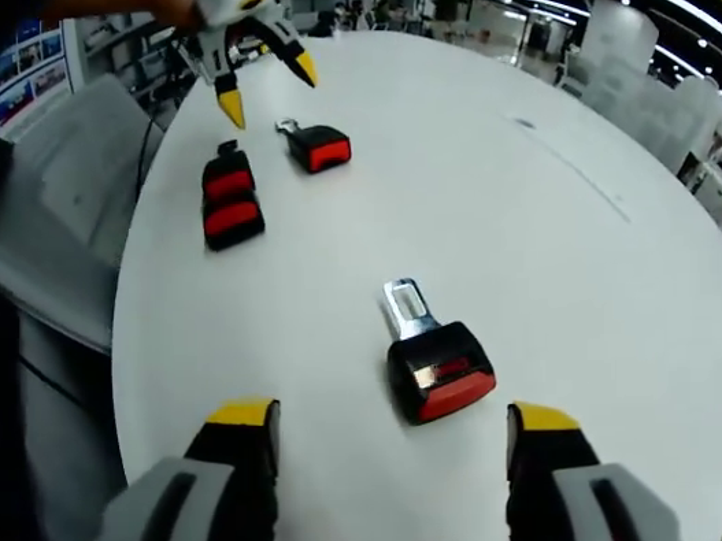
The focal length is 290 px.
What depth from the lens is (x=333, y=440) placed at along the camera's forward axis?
0.137 metres

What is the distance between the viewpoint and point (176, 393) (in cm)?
14.7

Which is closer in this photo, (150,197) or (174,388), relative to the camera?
(174,388)

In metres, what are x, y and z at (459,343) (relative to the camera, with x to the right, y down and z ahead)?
(0.051, 0.038, 0.142)

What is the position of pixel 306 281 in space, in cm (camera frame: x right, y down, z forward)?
(-3.8, 0.8, 20.1)

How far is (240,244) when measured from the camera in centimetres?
22.3

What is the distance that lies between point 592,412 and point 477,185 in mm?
238

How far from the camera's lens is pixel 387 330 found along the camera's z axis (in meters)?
0.177

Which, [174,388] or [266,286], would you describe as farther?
[266,286]

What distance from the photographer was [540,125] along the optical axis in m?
0.424

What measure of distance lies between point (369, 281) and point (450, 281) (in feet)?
0.190

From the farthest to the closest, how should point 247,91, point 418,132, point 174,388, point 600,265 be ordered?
point 247,91 > point 418,132 > point 600,265 > point 174,388

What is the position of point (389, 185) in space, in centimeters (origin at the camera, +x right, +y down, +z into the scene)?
(2.7, -8.2, 26.9)

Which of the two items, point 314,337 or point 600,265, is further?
point 600,265

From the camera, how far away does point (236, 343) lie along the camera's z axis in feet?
0.561

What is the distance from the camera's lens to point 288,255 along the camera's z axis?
0.708ft

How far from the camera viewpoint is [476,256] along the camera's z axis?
0.215 meters

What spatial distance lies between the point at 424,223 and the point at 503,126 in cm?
30.5

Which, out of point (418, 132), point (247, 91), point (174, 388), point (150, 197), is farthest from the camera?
point (247, 91)

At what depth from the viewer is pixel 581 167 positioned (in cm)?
33.5

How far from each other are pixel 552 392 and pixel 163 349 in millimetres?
266

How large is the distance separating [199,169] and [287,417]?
0.307 m

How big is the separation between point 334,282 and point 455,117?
357 millimetres
